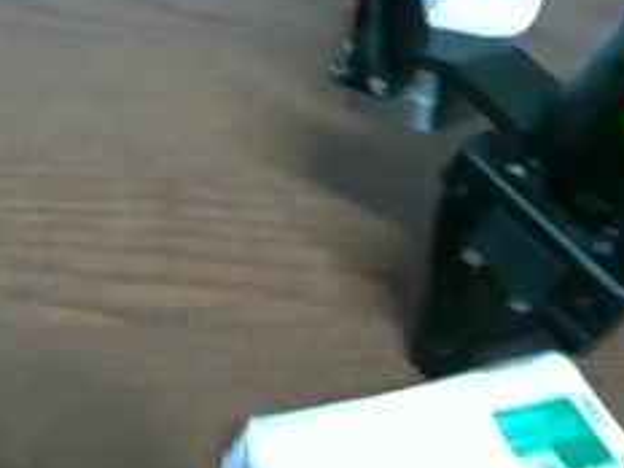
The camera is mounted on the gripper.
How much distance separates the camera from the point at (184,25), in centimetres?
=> 48.6 centimeters
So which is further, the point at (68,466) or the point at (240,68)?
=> the point at (240,68)
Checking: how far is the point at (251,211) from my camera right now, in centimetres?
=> 38.9 centimeters
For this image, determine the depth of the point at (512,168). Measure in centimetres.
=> 26.7 centimeters
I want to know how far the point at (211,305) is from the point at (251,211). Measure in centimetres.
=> 5.9 centimeters
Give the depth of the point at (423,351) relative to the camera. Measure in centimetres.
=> 33.5 centimeters
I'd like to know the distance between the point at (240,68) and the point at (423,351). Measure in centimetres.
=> 20.3 centimeters
